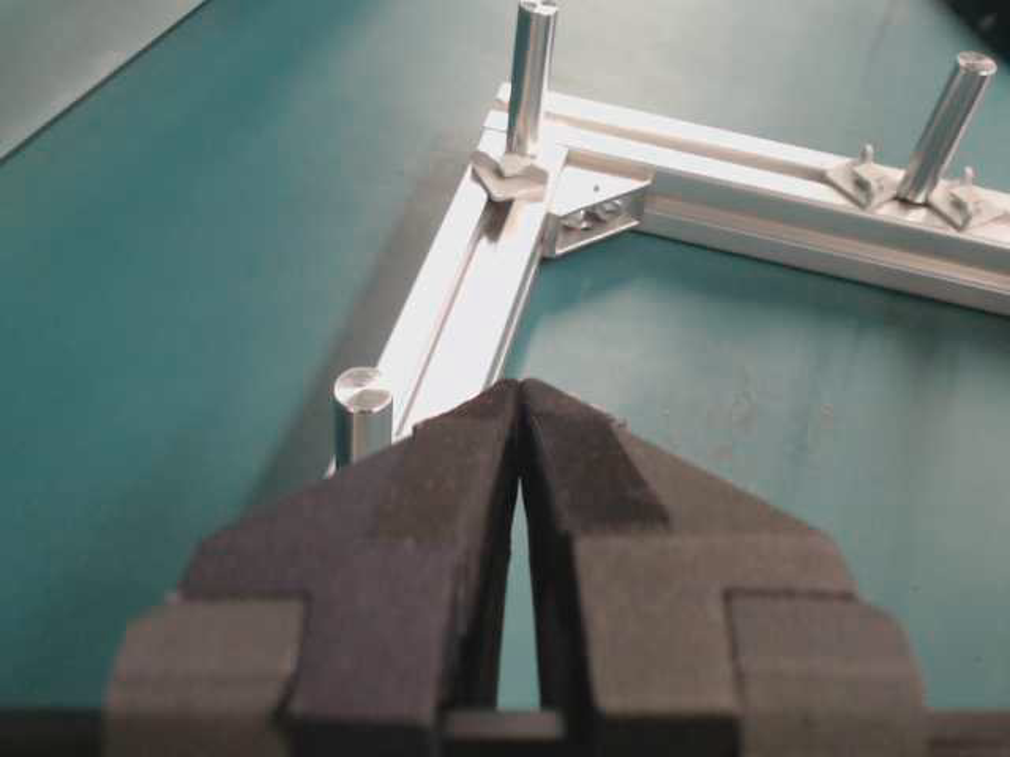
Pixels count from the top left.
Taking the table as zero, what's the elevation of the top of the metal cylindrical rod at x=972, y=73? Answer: 0.081 meters.
